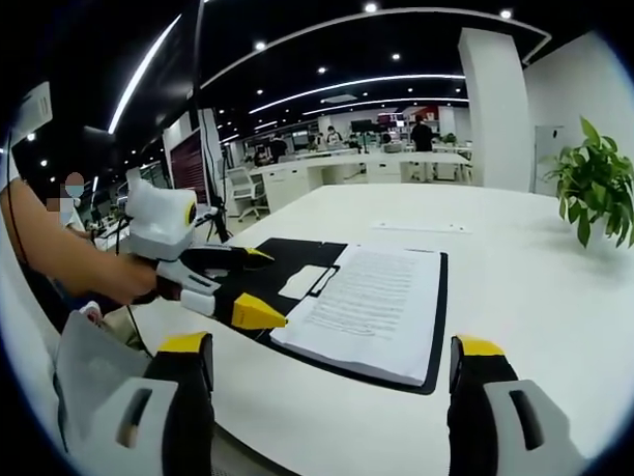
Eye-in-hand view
From the viewpoint of this shot, is the pages near 375,296 under 70 centimetres away? (yes/no) Yes.
What distance is pixel 272,267 from the camera at? Report lengths in centimeters. 49.2
What's the straight distance from the pages near 375,296 over to pixel 205,200? Report lengths in centimeters. 50.9
In terms of distance to the camera, which is greater: pixel 247,131 or pixel 283,364? pixel 247,131
What's the z-distance of pixel 205,200 from the camera? Report lengths in centimeters. 55.9
Report the depth value at pixel 279,308. Report lengths in centimeters. 35.3
